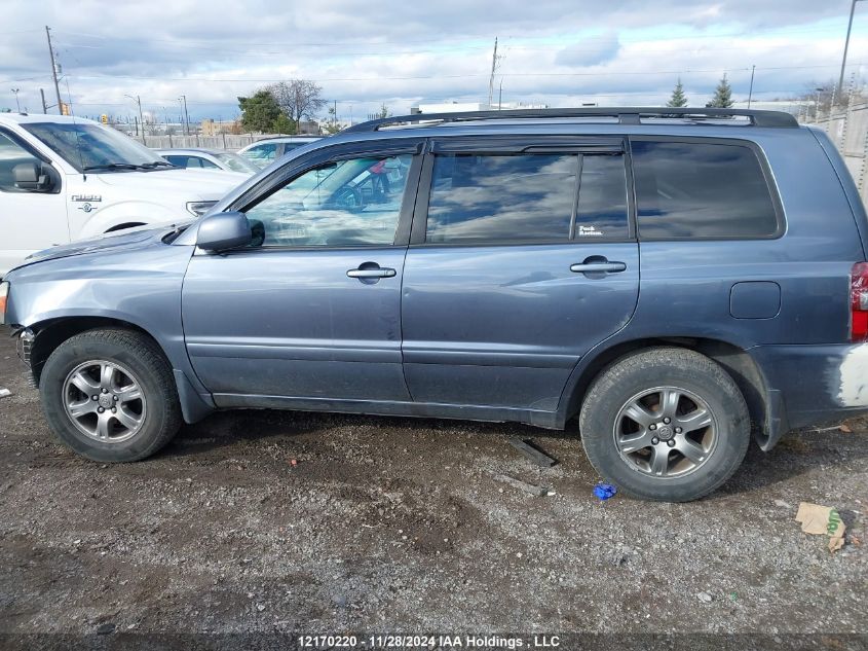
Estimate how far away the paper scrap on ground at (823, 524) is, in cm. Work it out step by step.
Endpoints: (798, 507), (844, 540)
Actual span ≈ 27.8 cm
Span in pixels = √((844 - 798)² + (540 - 507)²) = 57 px
Focal length ≈ 670 px
Distance from the camera = focal length × actual span / span in pixels = 670 × 27.8 / 57 = 326.8 cm
